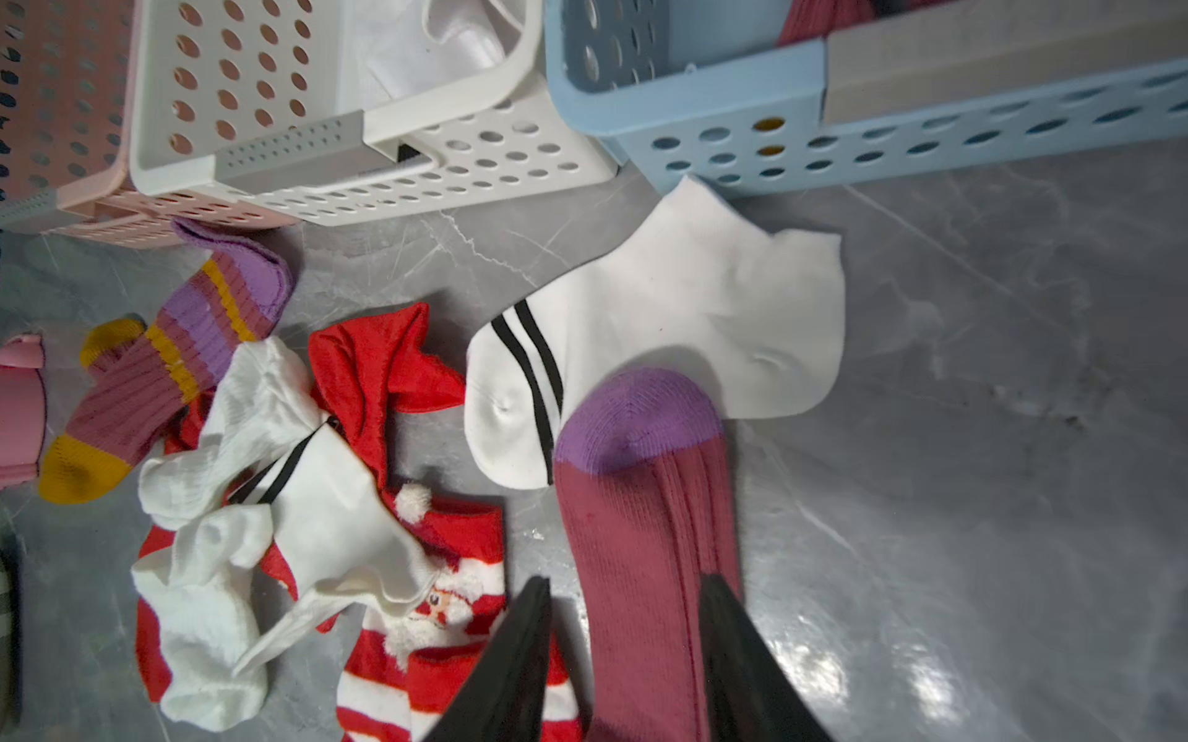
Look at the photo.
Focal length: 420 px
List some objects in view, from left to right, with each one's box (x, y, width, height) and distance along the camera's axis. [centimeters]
- purple yellow striped sock: [40, 220, 252, 284], 27.9 cm
- white plastic basket: [131, 0, 485, 225], 22.1 cm
- white sock: [132, 505, 140, 226], 23.1 cm
- white sock: [139, 337, 189, 193], 22.8 cm
- white sock: [238, 425, 201, 246], 22.5 cm
- red christmas sock: [309, 302, 156, 190], 22.1 cm
- red christmas sock: [338, 484, 243, 258], 19.8 cm
- white sock: [464, 177, 380, 312], 16.5 cm
- blue plastic basket: [545, 0, 643, 198], 9.3 cm

